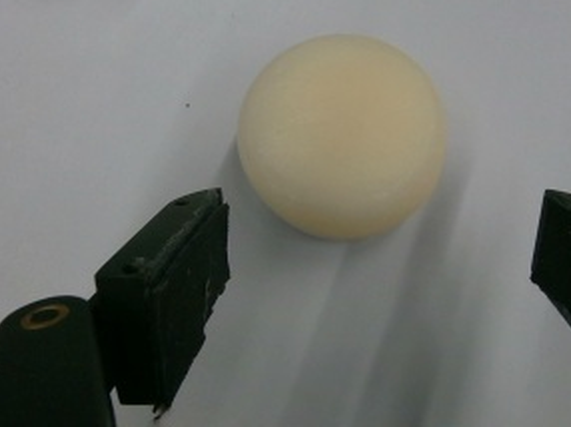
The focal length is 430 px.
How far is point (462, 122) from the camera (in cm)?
16.6
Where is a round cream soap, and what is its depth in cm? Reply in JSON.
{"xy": [342, 130], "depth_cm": 12.6}
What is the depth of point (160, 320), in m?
0.066
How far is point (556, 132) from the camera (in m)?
0.164
